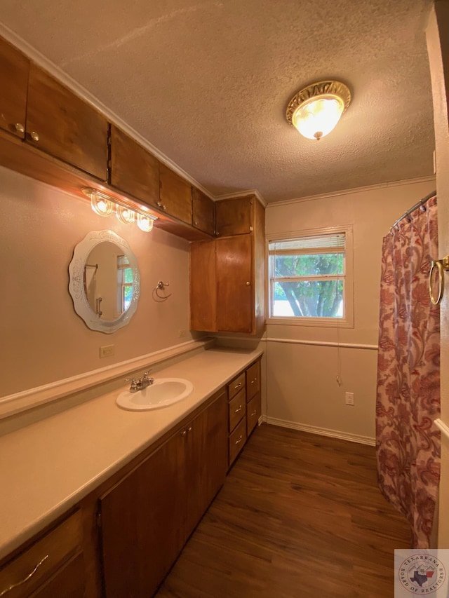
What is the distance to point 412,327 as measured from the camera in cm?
123

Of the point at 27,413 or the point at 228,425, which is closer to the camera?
the point at 27,413

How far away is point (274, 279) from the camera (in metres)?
2.65

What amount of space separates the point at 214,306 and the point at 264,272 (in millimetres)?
715

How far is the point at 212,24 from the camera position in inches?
33.9

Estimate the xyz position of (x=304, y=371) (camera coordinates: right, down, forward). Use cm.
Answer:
(87, 79, 245)

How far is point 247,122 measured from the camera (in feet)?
4.42

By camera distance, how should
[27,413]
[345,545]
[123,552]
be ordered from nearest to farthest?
[123,552]
[27,413]
[345,545]

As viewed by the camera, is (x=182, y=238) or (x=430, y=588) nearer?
(x=430, y=588)

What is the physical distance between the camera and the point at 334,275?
2365mm

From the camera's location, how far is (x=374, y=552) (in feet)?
4.25

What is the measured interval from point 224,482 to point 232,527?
33cm

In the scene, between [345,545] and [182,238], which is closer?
[345,545]

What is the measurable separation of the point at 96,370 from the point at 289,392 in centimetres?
197

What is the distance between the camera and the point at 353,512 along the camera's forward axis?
154 cm

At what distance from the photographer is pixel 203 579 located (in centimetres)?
118

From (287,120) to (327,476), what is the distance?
102 inches

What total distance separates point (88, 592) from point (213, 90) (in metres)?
2.13

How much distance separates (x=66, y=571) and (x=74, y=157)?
156cm

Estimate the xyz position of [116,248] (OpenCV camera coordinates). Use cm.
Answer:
(-77, -36, 160)

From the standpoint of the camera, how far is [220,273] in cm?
236

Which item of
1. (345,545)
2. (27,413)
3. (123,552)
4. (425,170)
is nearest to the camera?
(123,552)

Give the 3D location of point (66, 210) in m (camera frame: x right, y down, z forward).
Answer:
(-0.91, -0.51, 1.30)
